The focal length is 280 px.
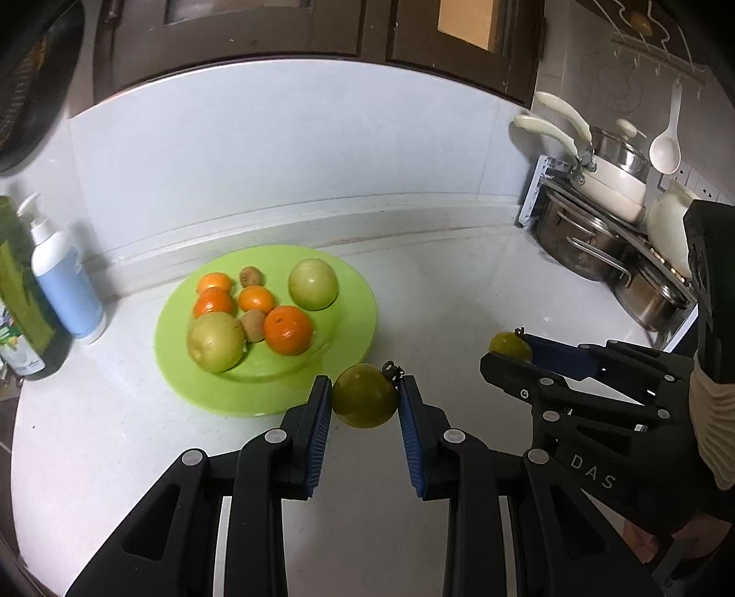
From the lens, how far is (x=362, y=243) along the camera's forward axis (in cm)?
38.6

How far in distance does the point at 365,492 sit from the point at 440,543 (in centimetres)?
6.5

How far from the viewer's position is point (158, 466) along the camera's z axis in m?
0.15

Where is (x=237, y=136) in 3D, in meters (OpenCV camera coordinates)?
(-0.137, -0.190, 0.239)

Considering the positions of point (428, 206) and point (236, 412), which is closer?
point (236, 412)

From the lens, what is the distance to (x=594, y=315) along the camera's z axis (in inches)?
12.89

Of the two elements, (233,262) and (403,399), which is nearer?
(403,399)

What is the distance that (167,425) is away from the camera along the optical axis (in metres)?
0.17

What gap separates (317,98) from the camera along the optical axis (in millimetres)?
244

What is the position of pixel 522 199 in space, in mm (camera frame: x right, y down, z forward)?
(334, -238, 493)

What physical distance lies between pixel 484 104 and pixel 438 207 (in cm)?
19.0

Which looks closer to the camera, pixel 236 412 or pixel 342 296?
pixel 236 412

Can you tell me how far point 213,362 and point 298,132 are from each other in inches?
10.08

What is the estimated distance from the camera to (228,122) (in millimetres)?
223

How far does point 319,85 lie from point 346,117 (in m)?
0.05

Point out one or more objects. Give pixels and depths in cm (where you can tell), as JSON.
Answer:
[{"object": "green tomato", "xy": [365, 397], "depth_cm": 10.7}, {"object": "lime-green plate", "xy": [349, 294], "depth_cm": 28.1}, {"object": "white pan", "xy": [610, 188]}]

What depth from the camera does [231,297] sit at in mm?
250

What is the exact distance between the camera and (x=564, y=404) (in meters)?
0.09
